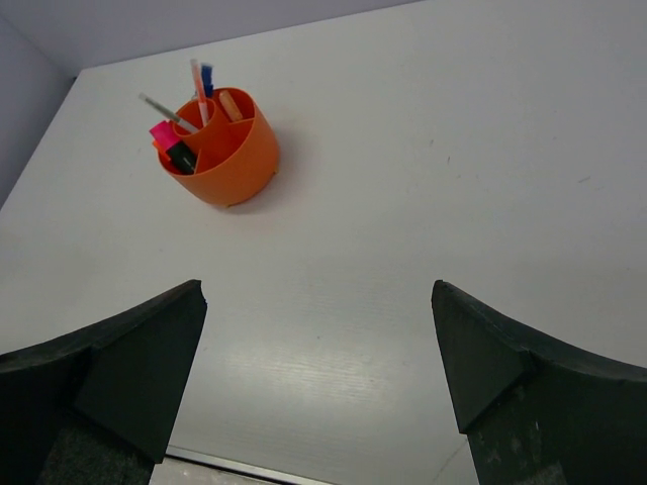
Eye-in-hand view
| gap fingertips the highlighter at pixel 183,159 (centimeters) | 42.8 |
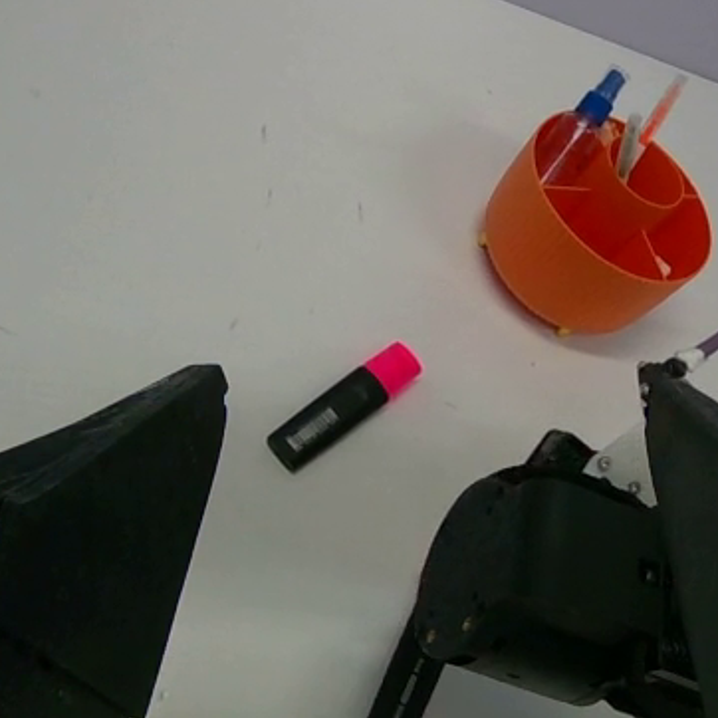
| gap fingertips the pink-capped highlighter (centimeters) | 32.2 |
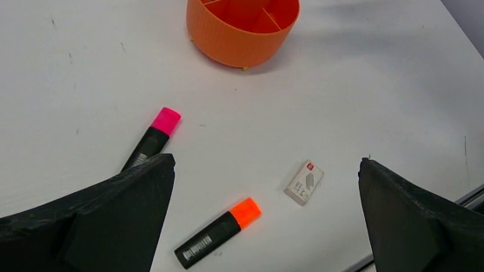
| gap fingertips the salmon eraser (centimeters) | 30.8 |
